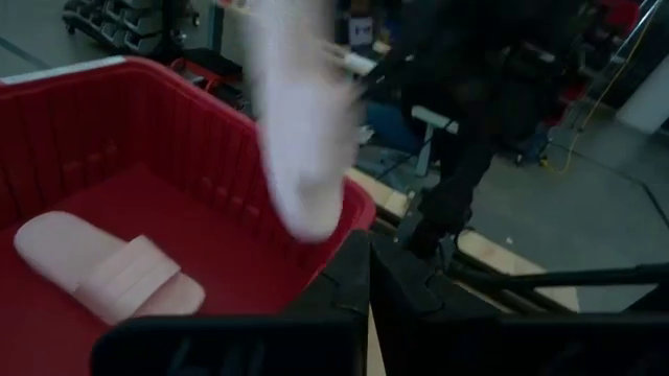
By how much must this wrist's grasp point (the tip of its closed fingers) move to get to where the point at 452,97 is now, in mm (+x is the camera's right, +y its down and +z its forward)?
(86, -97, 170)

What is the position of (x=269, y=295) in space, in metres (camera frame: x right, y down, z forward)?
(-0.104, 0.160, 0.520)

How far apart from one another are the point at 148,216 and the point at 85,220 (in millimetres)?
87

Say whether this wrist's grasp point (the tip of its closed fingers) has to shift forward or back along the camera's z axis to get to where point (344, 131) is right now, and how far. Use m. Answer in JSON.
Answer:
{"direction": "forward", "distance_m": 0.157}

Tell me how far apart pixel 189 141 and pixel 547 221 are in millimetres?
3032

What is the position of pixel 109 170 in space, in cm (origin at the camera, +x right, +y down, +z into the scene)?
(-37.4, -3.4, 55.2)

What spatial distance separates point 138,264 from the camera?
43.5cm

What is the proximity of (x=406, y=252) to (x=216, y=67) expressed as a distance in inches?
108.43

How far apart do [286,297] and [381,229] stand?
0.283 meters

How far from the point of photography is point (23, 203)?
44.9 centimetres

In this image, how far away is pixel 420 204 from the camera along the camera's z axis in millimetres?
670

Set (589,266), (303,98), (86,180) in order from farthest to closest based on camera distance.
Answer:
1. (589,266)
2. (86,180)
3. (303,98)

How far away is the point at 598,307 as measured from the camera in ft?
6.968

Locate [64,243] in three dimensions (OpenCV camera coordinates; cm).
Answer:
(-35.7, 6.9, 43.9)

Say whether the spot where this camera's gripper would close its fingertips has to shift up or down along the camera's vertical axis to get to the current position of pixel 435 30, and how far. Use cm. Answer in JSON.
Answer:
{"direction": "up", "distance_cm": 13.8}

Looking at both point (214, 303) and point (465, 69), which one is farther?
point (214, 303)

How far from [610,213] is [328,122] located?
13.323 ft

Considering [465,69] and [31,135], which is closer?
[465,69]

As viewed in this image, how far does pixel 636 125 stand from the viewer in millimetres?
5279

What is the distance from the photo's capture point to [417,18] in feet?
0.809

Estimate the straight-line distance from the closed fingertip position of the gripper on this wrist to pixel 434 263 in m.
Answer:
0.613

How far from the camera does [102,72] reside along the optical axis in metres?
0.463

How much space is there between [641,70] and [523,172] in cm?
341.4

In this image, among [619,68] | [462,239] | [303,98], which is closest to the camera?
[303,98]

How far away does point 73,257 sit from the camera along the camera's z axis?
1.411 ft

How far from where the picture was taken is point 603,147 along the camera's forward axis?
4.827m

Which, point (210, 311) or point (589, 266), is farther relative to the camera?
point (589, 266)
